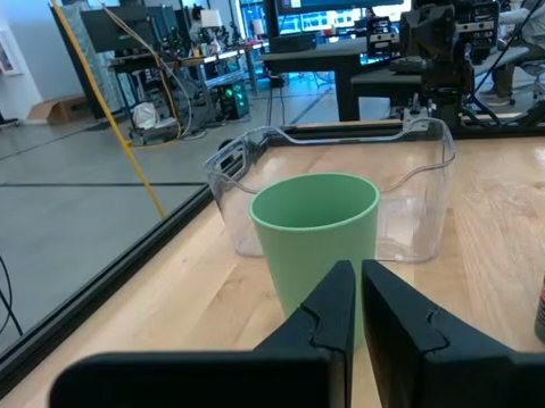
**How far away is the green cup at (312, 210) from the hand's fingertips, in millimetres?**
175 mm

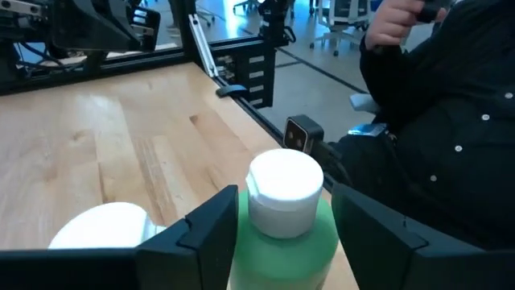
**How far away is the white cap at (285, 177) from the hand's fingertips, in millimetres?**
15 mm

